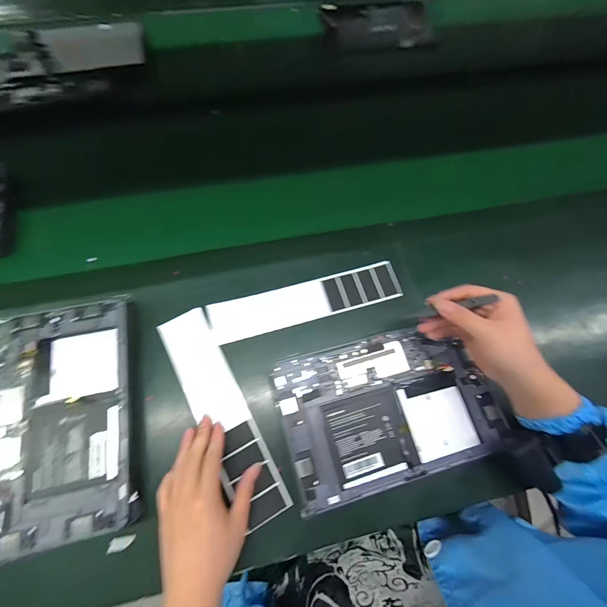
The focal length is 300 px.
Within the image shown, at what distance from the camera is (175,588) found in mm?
276

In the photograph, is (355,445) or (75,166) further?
(75,166)

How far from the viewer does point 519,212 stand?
0.626 metres

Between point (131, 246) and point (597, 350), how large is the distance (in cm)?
78.8

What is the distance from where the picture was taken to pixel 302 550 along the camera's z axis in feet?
1.139

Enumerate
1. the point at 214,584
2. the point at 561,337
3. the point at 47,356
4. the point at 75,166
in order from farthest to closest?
the point at 75,166 > the point at 561,337 > the point at 47,356 > the point at 214,584

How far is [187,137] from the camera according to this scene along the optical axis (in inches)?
22.83

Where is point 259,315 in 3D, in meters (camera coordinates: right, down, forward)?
(-0.061, 0.017, 0.423)

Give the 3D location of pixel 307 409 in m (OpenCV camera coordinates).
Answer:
(0.005, 0.126, 0.359)

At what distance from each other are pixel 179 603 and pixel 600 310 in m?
0.636

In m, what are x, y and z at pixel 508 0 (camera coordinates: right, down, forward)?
(0.815, -1.202, 1.204)

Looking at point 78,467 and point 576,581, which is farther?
point 78,467

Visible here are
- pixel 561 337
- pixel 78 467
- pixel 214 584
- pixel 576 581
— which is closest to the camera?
pixel 576 581

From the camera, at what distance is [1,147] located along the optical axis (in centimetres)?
55.4

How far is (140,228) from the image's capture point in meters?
0.564

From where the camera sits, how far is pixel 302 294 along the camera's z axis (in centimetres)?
43.7

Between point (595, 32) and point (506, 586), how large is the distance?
1.541 metres

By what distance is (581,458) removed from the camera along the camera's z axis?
0.305 m

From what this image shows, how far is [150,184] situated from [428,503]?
684mm

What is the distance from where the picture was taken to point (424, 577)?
0.290m

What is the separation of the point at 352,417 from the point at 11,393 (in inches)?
15.60

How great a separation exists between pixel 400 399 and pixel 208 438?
9.11 inches

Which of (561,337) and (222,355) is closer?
(222,355)
